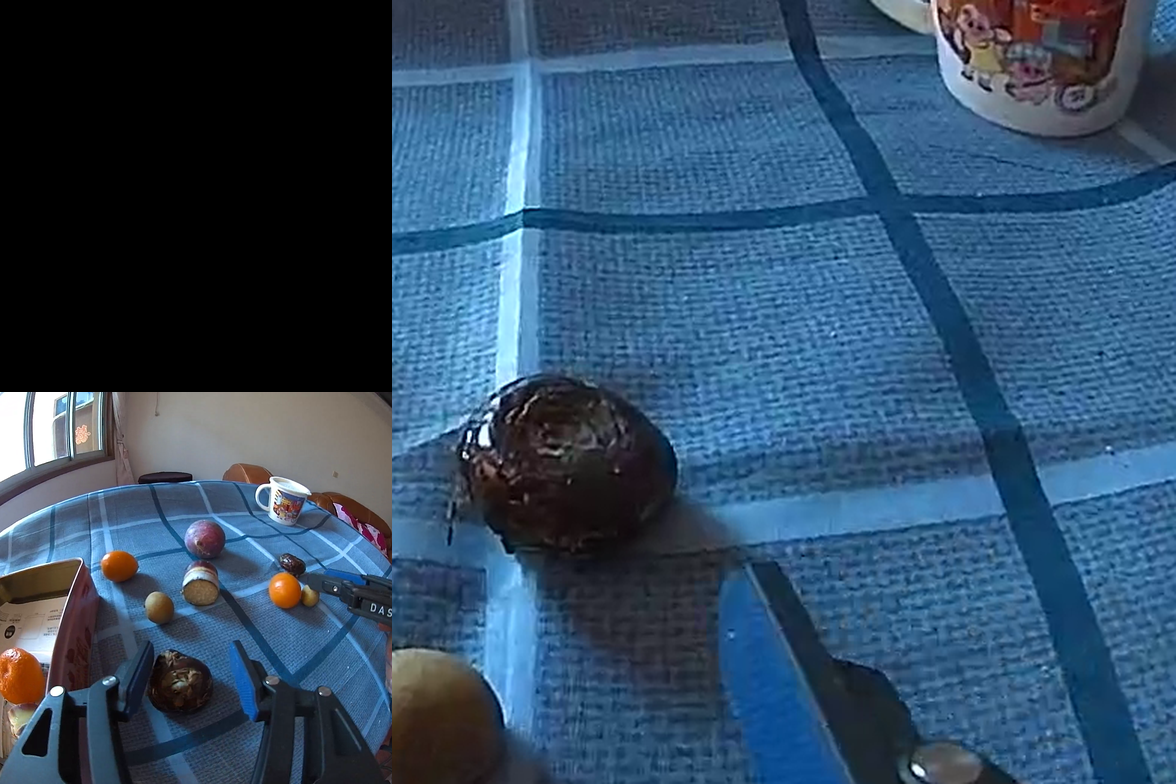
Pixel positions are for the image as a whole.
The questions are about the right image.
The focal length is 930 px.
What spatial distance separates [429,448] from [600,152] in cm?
12.8

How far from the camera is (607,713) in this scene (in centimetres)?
14.8

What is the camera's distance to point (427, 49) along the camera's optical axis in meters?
0.312

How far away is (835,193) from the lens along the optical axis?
26.7 centimetres

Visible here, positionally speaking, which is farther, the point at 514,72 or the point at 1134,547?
the point at 514,72

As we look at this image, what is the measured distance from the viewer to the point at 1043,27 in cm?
27.2

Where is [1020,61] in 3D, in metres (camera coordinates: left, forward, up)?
(-0.083, 0.285, 0.104)

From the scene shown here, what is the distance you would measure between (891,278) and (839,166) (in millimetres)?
57

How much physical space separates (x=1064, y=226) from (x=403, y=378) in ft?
0.621

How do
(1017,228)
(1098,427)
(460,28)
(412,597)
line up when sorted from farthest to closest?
(460,28) > (1017,228) > (1098,427) > (412,597)

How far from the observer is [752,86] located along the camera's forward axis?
31.7 cm

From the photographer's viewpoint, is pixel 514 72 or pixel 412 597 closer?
pixel 412 597

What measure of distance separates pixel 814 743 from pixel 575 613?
85 millimetres

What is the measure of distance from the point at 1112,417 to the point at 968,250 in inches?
2.65

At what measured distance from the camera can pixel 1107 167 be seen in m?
0.288

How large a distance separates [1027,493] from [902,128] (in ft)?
0.497

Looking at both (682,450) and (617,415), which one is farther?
(682,450)

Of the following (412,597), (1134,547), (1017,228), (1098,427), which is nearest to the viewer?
(412,597)

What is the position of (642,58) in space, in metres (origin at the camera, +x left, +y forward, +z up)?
(0.048, 0.322, 0.122)

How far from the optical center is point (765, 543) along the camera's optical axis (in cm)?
17.7

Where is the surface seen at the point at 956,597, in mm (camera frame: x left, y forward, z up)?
(-34, 172, -39)

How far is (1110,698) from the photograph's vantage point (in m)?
0.158

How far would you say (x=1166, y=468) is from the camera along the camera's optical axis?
19.8 centimetres
